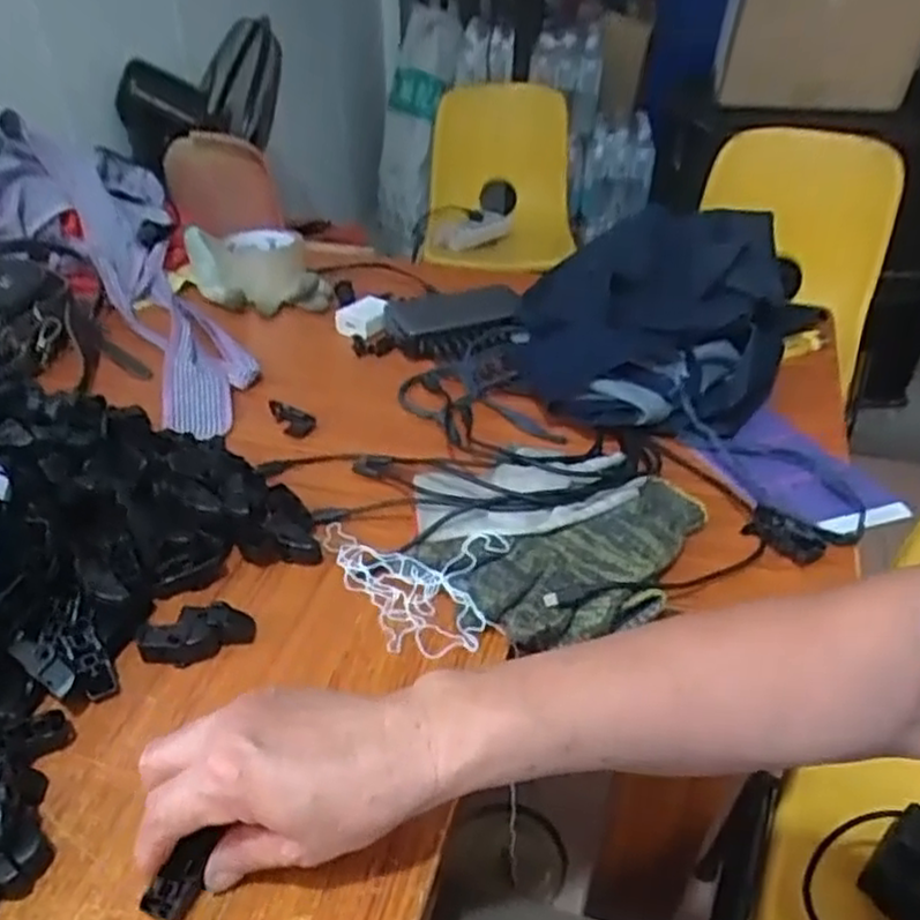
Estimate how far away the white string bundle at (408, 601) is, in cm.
51.3
